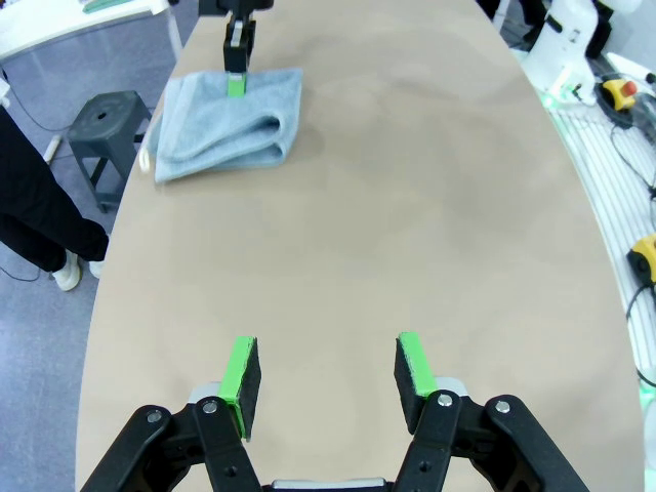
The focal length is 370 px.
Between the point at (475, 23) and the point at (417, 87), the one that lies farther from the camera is the point at (475, 23).
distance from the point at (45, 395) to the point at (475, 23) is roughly 178 centimeters
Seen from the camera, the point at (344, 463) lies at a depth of 27 centimeters.
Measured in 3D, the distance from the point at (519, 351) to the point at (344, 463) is 20 centimeters.
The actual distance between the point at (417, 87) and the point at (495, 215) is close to 23 centimeters.
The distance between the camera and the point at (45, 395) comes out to 106 centimeters.
